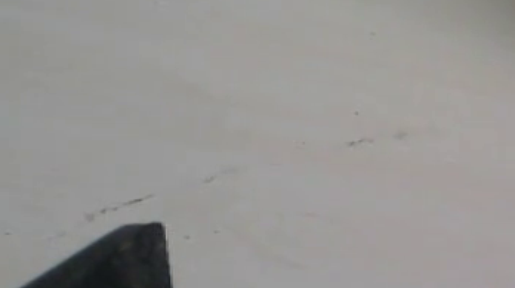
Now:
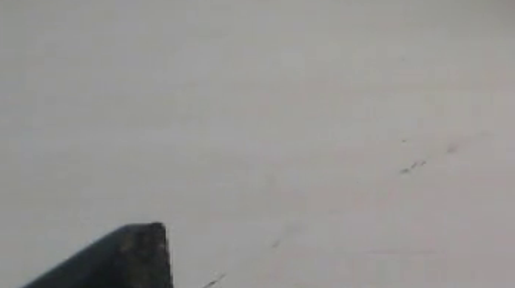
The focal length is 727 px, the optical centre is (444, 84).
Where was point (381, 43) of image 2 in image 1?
[355, 11]
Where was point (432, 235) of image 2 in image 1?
[363, 213]
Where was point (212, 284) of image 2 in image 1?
[136, 201]
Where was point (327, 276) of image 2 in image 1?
[253, 225]
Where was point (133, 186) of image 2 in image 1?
[76, 81]
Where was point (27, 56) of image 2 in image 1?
out of view
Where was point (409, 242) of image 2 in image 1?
[339, 214]
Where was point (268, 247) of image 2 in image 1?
[201, 180]
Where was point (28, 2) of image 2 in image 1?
out of view
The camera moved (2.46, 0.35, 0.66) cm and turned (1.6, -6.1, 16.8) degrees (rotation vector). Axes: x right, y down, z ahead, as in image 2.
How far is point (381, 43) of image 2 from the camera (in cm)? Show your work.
Match in image 1: (355, 11)
Lens distortion: small
Without the rotation = (355, 11) rotated by (-1.6, 6.1, -16.8) degrees = (418, 49)
Disparity in x = 418 - 381 = 37 px
Pixels from centre = 418 - 444 = -26 px
Depth = (focal length * move right - pixels from centre * move ahead) / disparity = (727 * 2.46 - (-26) * 0.66) / 37 = (1788.42 - (-17.16)) / 37 = 1805.58 / 37 = 48.8 cm
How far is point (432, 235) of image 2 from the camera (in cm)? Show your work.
Match in image 1: (363, 213)
Lens distortion: small
Without the rotation = (363, 213) rotated by (-1.6, 6.1, -16.8) degrees = (483, 240)
Disparity in x = 483 - 432 = 51 px
Pixels from centre = 483 - 444 = 39 px
Depth = (focal length * move right - pixels from centre * move ahead) / disparity = (727 * 2.46 - 39 * 0.66) / 51 = (1788.42 - 25.74) / 51 = 1762.68 / 51 = 34.6 cm
